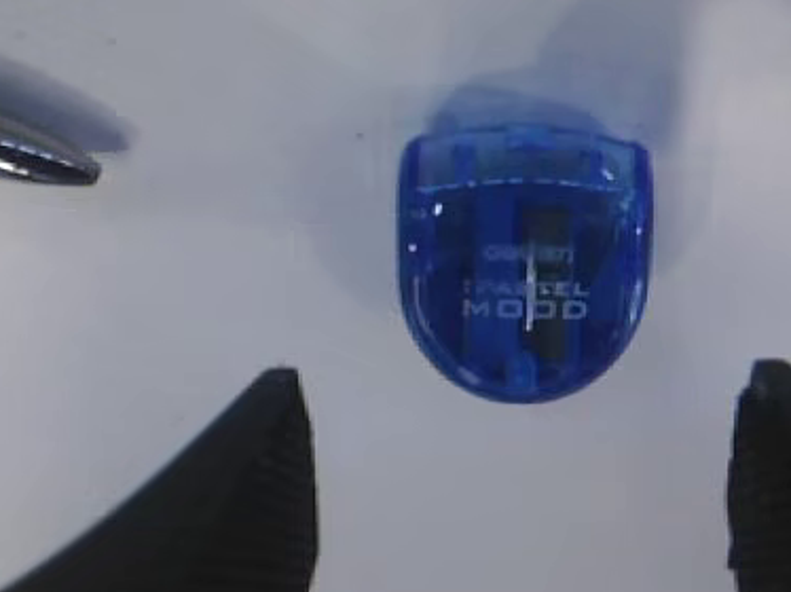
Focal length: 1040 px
remaining stroke from fingertips to the sharpener at (529, 265) (m) = 0.026
the sharpener at (529, 265) lateral offset from jaws (m) = right 0.002
